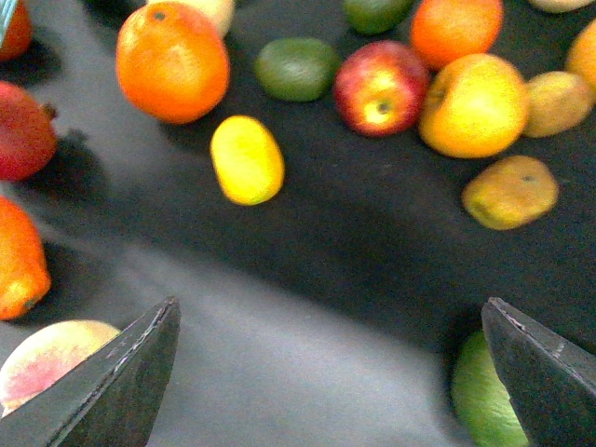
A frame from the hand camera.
Ignore everything else; how wide is the lemon at (248, 158)? [millimeters]
=> 58 millimeters
What's the distance from my viewpoint to the pink-yellow fruit at (47, 358)? [millimeters]
=> 221 millimeters
